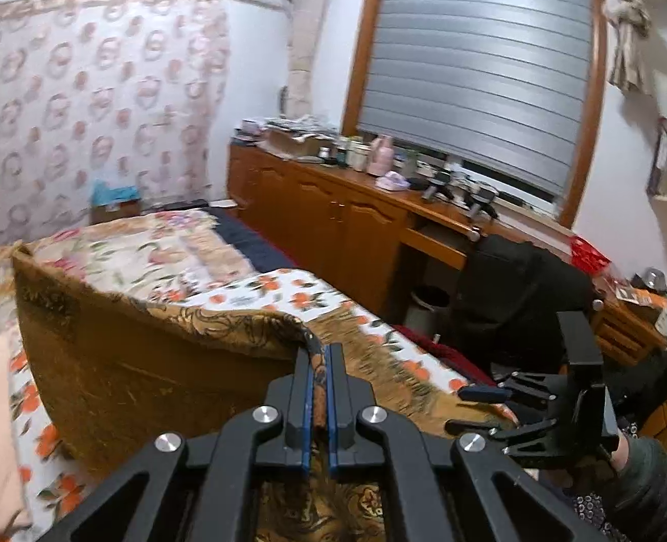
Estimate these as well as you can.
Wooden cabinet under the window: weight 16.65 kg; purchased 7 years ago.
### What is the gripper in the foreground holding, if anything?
It is holding a mustard-brown patterned cloth between its fingers.

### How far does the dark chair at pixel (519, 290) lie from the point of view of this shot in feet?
I'd say 2.3 ft.

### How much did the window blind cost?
Can't tell from the photo.

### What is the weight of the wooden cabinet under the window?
16.65 kg

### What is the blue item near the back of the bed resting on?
The blue item is on top of a brown box.

